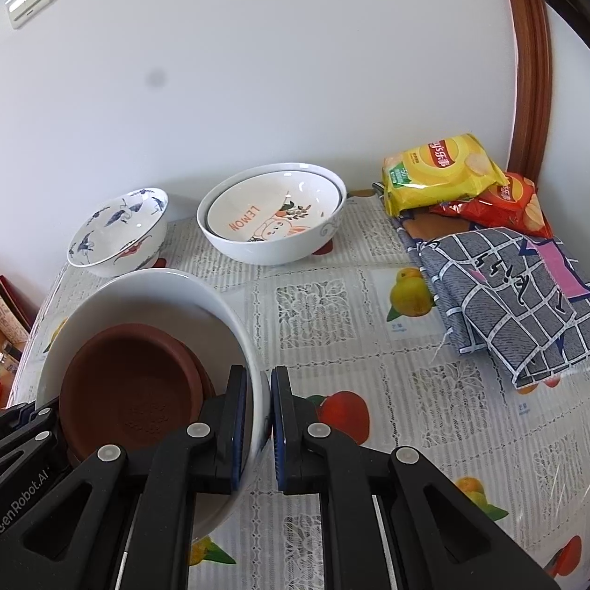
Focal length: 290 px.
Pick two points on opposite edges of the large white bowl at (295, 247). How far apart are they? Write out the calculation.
Physical size ~ 18.7 cm
Edges: (202, 231), (346, 197)
Size in the image = sqrt((346 - 202)**2 + (231 - 197)**2) = 148 px
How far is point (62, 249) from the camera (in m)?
0.533
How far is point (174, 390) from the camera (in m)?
0.121
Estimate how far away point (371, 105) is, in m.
0.350
